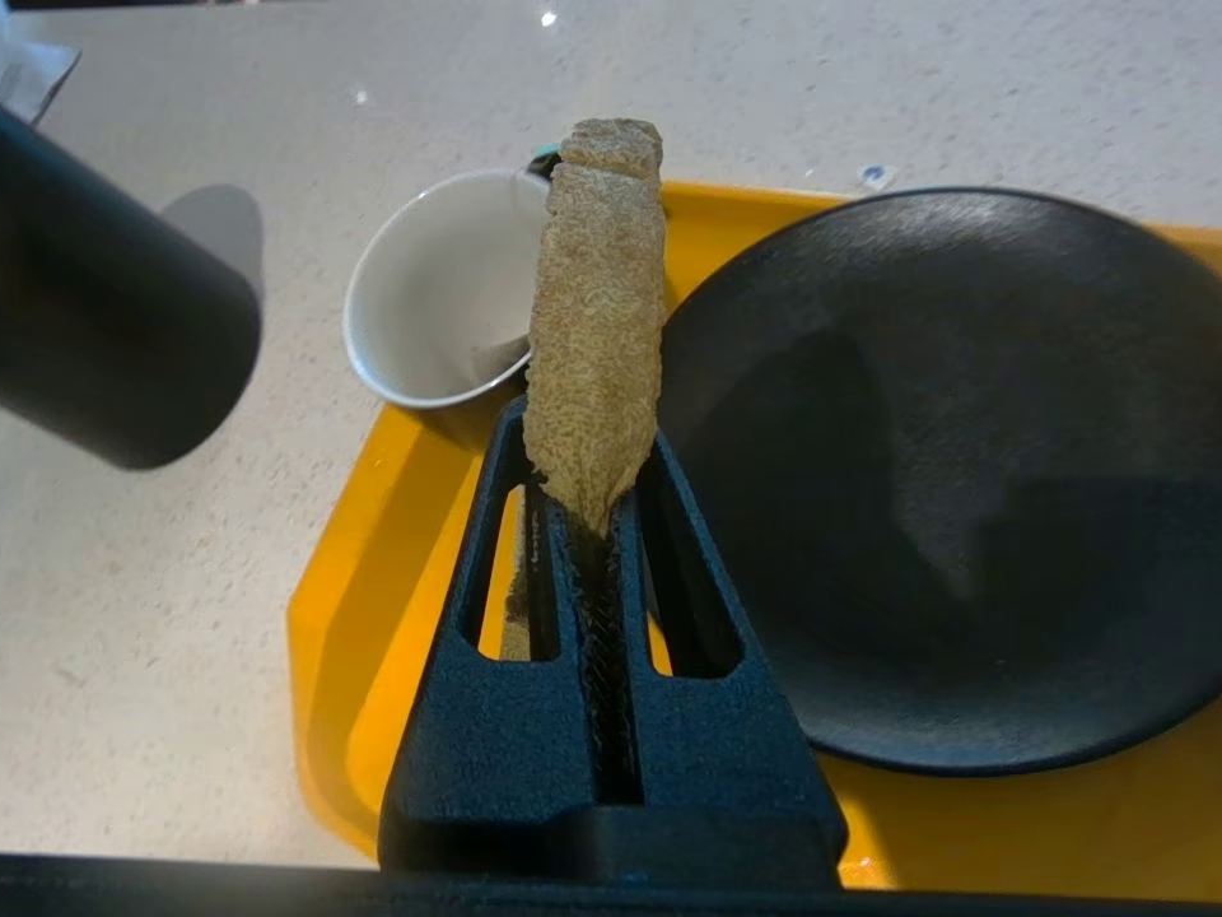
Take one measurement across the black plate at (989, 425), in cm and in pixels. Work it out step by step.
Actual size ≈ 18.7 cm
Endpoints: (885, 198), (1134, 742)
Apparent size = sqrt((1134 - 885)^2 + (742 - 198)^2) = 598 px
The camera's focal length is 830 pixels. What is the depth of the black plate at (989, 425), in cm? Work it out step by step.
Distance = focal length * actual size / apparent size = 830 * 18.7 / 598 = 26.0 cm
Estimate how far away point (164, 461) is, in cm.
43.8
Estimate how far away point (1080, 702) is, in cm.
22.3
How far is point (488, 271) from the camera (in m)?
0.299
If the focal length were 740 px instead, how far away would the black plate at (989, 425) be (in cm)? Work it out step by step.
Distance = focal length * actual size / apparent size = 740 * 18.7 / 598 = 23.1 cm
